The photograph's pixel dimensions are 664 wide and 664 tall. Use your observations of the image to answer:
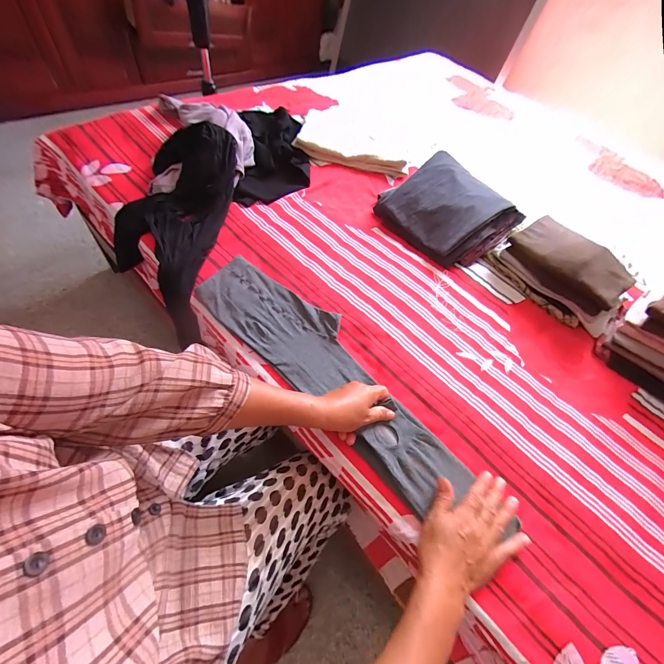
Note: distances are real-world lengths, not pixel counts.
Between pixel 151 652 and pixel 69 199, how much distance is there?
107.7 cm

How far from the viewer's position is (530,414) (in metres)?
0.54

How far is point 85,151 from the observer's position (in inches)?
30.79

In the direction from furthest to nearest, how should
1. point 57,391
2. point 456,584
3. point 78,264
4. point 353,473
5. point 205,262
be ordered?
1. point 78,264
2. point 205,262
3. point 353,473
4. point 456,584
5. point 57,391

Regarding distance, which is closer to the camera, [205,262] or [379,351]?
[379,351]

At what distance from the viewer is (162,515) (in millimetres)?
351

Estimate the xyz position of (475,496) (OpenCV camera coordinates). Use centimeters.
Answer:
(20.0, 22.9, 44.4)

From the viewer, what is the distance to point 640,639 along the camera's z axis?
1.267 ft

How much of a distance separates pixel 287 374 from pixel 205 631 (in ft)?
1.06

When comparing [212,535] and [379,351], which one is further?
[379,351]

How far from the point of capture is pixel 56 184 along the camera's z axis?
33.57 inches

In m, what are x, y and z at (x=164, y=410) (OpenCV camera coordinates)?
(-0.170, 0.079, 0.323)

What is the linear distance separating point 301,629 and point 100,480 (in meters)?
0.69

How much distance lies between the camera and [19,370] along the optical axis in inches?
8.95

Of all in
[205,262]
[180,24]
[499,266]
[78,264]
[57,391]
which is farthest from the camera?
[180,24]

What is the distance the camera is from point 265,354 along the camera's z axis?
0.55 metres

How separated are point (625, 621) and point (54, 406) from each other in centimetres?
66.9

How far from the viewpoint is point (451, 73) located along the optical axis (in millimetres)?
1755

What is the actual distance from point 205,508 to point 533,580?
43.7 cm

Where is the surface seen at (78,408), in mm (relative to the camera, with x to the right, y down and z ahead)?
(-210, 63, 264)

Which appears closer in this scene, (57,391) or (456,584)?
(57,391)

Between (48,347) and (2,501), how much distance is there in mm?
112

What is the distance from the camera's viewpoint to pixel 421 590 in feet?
1.17
